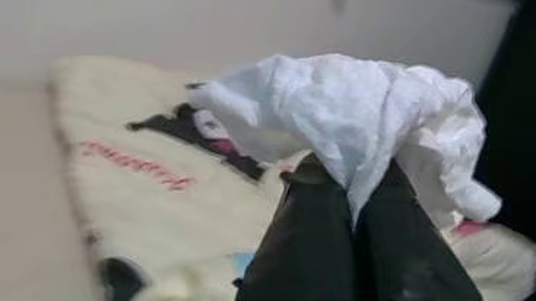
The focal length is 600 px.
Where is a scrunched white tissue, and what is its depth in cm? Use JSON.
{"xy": [354, 111], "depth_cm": 9.4}
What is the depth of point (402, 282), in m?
0.068
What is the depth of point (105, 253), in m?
0.604
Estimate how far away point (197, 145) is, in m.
0.851
